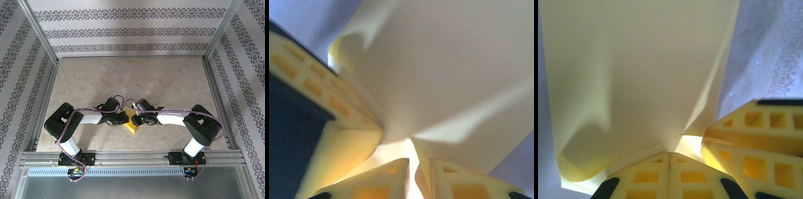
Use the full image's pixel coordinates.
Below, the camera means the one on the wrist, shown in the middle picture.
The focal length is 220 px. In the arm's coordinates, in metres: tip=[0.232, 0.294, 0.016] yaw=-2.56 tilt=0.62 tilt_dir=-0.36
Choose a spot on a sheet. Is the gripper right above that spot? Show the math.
Sheet: at (480, 43)
Where the gripper would land: (426, 164)
Error right in the picture ≈ 0.025 m
Error up in the picture ≈ 0.052 m
Picture right, in the arm's axes = (cos(yaw), sin(yaw)) = (cos(-2.56), sin(-2.56)) = (-0.836, -0.549)
Picture up, in the arm's axes = (-sin(yaw), cos(yaw)) = (0.549, -0.836)
Move = error right × picture right + error up × picture up = 0.025 × (-0.836, -0.549) + 0.052 × (0.549, -0.836) = (0.008, -0.057) m
Target = tip + move = (0.232, 0.294) + (0.008, -0.057) = (0.240, 0.237) m
Length of the move = √(0.008² + (-0.057)²) = 0.058 m
Lined up (within 0.02 m)? 0.058 ≥ 0.02, so no
